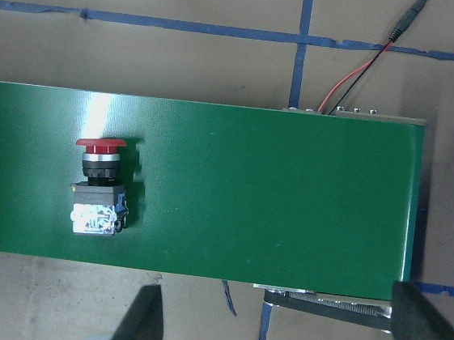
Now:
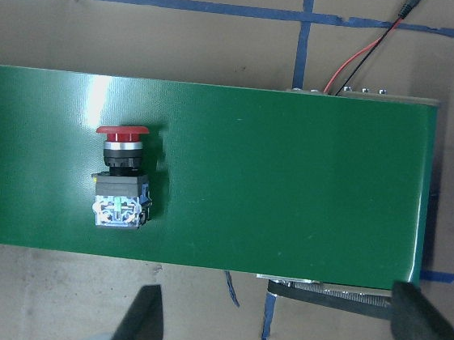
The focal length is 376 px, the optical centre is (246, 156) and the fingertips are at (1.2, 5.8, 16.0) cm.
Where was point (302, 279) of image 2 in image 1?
[296, 289]
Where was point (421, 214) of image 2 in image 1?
[409, 227]
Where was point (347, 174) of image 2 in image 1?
[337, 189]
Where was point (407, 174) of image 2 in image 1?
[396, 189]
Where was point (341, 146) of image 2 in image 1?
[331, 162]
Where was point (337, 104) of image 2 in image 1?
[327, 123]
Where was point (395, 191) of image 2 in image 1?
[383, 205]
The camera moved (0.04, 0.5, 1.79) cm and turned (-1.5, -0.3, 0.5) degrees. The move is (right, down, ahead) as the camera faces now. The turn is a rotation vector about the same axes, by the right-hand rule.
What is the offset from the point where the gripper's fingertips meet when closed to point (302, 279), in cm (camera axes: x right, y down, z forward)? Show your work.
Match in image 1: (296, 289)
Lens distortion: small
Corrected for the turn = (296, 289) rotated by (1.5, 0.3, -0.5) degrees = (299, 278)
Shift in x = 299 − 302 = -3 px, too small to triangulate
Estimated depth ≈ 30.7 cm
Right of the camera = (x − centre x) × depth ÷ focal length = (302 − 246) × 30.7 ÷ 376 = 4.6 cm
Down from the camera = (y − centre y) × depth ÷ focal length = (279 − 156) × 30.7 ÷ 376 = 10.0 cm
From the fingertips = (right, down, depth) − fingertips = (4.6, 10.0, 30.7) − (1.2, 5.8, 16.0) = (3.4, 4.2, 14.7) cm
Between the fingers? no
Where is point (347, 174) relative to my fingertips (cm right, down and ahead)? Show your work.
Match in image 1: (337, 189)
Lens distortion: small
Corrected for the turn = (337, 189) rotated by (1.5, 0.3, -0.5) degrees = (339, 178)
Shift in x = 339 − 347 = -8 px, too small to triangulate
Estimated depth ≈ 30.5 cm
Right of the camera = (x − centre x) × depth ÷ focal length = (347 − 246) × 30.5 ÷ 376 = 8.2 cm
Down from the camera = (y − centre y) × depth ÷ focal length = (174 − 156) × 30.5 ÷ 376 = 1.5 cm
From the fingertips = (right, down, depth) − fingertips = (8.2, 1.5, 30.5) − (1.2, 5.8, 16.0) = (7.0, -4.3, 14.5) cm
Between the fingers? no
